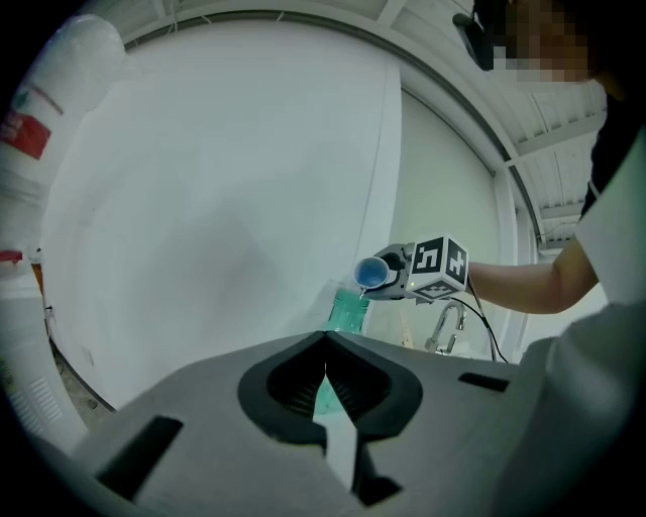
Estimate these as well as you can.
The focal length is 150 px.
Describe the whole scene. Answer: A fisheye camera looks over a grey and black gripper toward a large white wall or panel in a bright room. On the right, a person with a blurred face holds a device with a marker cube, gripping a cup near a teal container. A metal faucet stands close by, and white beams cross the ceiling.
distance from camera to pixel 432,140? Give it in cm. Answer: 75.5
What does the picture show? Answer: A wide-angle view past a gripper shows a person using another handheld gripper to hold a small cup with a blue inside over a teal, see-through container.
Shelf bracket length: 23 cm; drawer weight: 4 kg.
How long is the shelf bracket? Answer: The shelf bracket is 23 cm long.
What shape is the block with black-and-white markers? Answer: A cube
